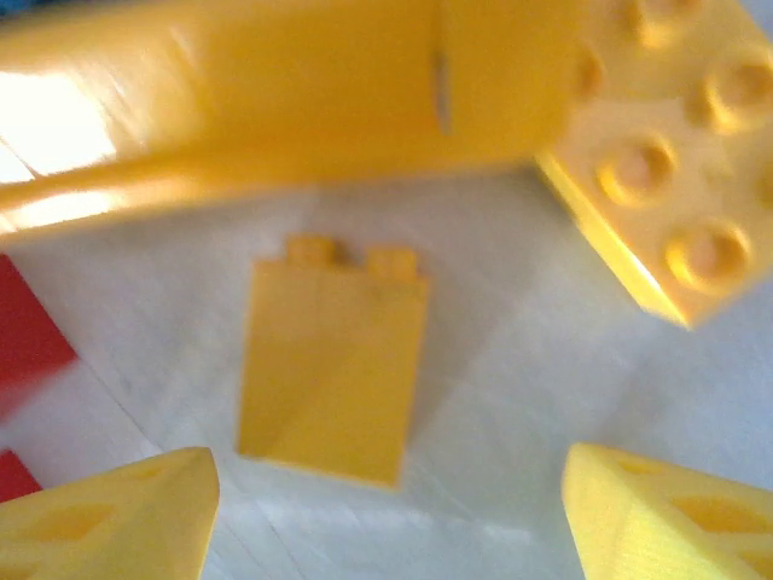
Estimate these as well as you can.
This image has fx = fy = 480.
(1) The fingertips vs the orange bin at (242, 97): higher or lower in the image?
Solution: Lower
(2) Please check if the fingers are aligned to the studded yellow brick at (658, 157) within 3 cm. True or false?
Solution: False
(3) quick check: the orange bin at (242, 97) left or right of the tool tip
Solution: left
